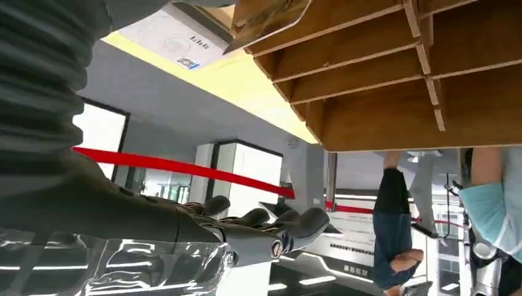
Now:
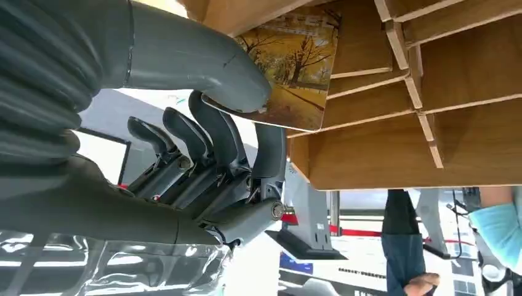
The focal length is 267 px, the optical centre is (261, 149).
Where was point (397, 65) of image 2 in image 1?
[411, 33]
